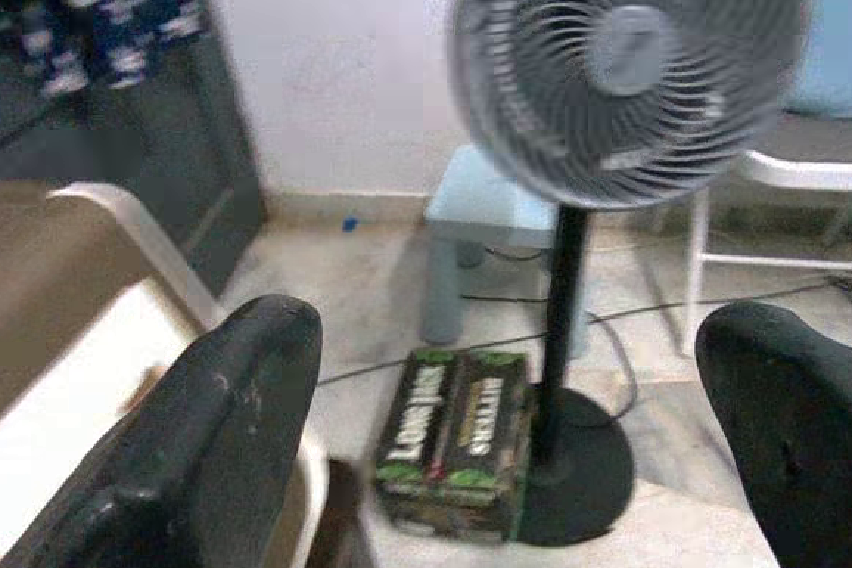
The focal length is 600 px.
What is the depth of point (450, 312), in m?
1.075
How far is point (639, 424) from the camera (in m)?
0.970
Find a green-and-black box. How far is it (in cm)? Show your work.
Position in the image: (454, 437)
Edge pixels: (440, 536), (465, 349)
Apparent size = √((465 − 440)² + (536 − 349)²) = 189 px
Physical size ≈ 26.0 cm
Depth = focal length × physical size / apparent size = 600 × 26.0 / 189 = 82.5 cm
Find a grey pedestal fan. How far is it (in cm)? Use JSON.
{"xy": [631, 67], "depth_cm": 43.5}
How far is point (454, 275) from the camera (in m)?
1.052
